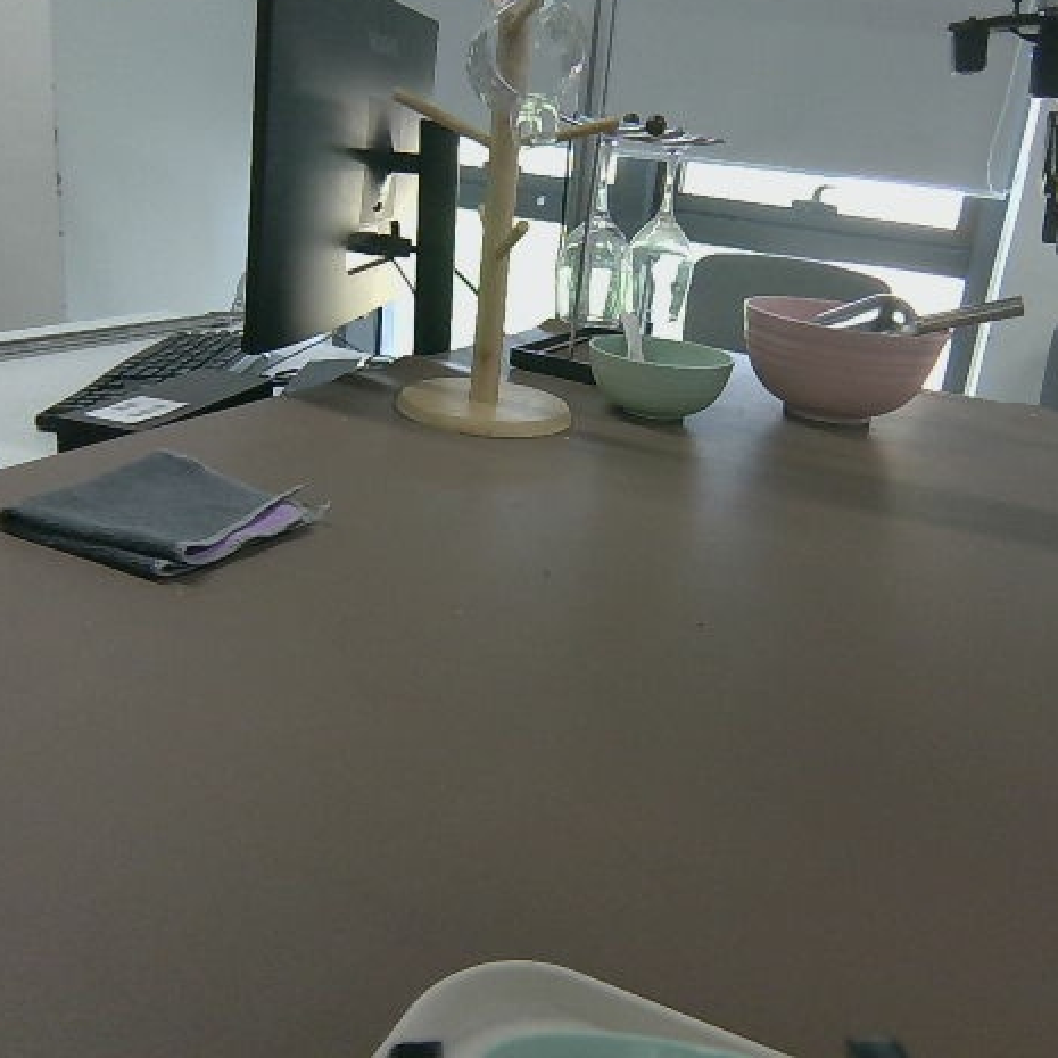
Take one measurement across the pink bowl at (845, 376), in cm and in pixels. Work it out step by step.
Real size ~ 16.6 cm
Opposite edges: (749, 353), (930, 371)
Size in pixels = sqrt((930 - 749)**2 + (371 - 353)**2) = 182 px
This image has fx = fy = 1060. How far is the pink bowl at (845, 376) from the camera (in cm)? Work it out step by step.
Distance from the camera = focal length * real size / size in pixels = 1060 * 16.6 / 182 = 96.7 cm
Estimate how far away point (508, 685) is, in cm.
47.2
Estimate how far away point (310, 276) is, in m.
0.974
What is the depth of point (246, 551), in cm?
58.0
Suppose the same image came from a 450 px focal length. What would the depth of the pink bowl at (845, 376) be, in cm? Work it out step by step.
Distance from the camera = focal length * real size / size in pixels = 450 * 16.6 / 182 = 41.0 cm
